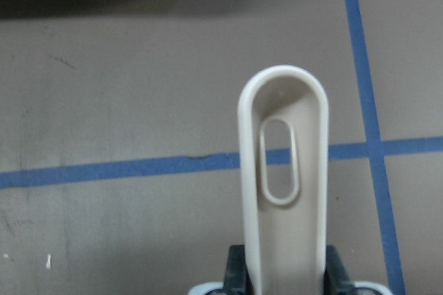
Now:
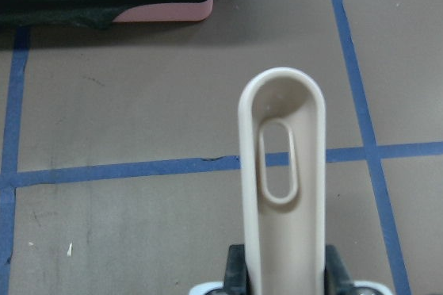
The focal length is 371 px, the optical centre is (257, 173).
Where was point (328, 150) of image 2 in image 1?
[330, 148]
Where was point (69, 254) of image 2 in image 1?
[48, 266]
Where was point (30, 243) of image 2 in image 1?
[5, 255]
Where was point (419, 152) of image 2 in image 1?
[426, 148]
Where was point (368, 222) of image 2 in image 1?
[367, 226]
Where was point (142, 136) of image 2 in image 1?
[120, 131]
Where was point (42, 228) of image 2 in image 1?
[16, 238]
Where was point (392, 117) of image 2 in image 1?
[400, 107]
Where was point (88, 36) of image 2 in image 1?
[50, 4]
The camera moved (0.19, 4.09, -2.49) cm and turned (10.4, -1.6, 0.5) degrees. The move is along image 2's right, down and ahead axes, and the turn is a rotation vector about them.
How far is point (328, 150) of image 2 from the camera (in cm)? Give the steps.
In image 1: (330, 148)
Lens distortion: small
Corrected for the turn = (330, 148) rotated by (-10.4, 1.6, -0.5) degrees = (341, 215)
Parallax in y = 215 - 150 = 65 px
Pixels from centre = 215 - 173 = 42 px
Depth = (focal length × move down - pixels from centre × move ahead) / parallax = (371 × 4.09 - 42 × (-2.49)) / 65 = (1517.39 - (-104.58)) / 65 = 1621.97 / 65 = 25.0 cm
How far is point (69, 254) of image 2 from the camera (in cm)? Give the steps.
In image 1: (48, 266)
Lens distortion: small
Corrected for the turn = (48, 266) rotated by (-10.4, 1.6, -0.5) degrees = (50, 342)
Parallax in y = 342 - 254 = 88 px
Pixels from centre = 342 - 173 = 169 px
Depth = (focal length × move down - pixels from centre × move ahead) / parallax = (371 × 4.09 - 169 × (-2.49)) / 88 = (1517.39 - (-420.81)) / 88 = 1938.2 / 88 = 22.0 cm
